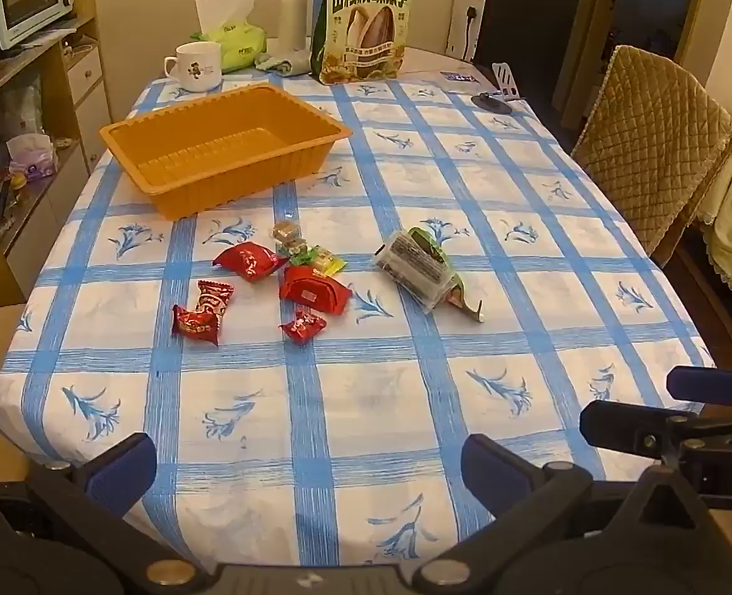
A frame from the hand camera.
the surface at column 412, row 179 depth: 25 inches
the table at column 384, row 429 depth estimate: 14 inches
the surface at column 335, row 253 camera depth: 20 inches
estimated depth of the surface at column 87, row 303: 16 inches
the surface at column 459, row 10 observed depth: 52 inches
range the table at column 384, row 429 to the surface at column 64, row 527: 12 inches
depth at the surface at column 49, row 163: 41 inches
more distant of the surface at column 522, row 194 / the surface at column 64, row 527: The surface at column 522, row 194
